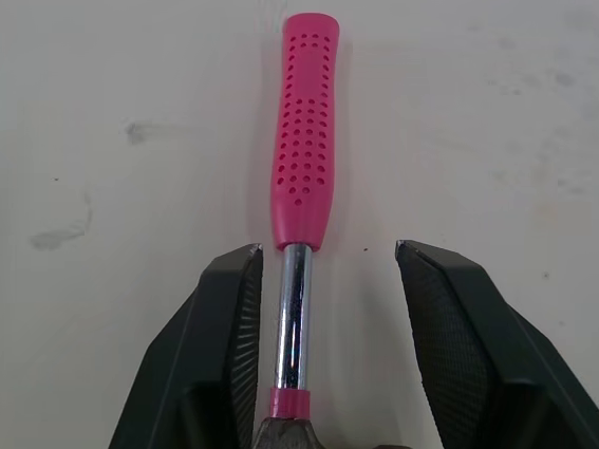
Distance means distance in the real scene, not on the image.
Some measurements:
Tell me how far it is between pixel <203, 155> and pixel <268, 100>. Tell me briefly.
About 35 mm, straight-line.
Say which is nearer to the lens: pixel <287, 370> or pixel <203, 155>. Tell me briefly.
Pixel <287, 370> is the nearer one.
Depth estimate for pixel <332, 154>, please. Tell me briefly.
Looks like 145 mm.
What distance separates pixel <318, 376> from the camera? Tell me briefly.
Estimated at 114 mm.
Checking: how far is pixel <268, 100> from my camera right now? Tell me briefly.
About 163 mm from the camera.
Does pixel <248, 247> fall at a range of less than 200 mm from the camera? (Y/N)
Y
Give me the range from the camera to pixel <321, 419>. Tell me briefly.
Somewhere near 108 mm.
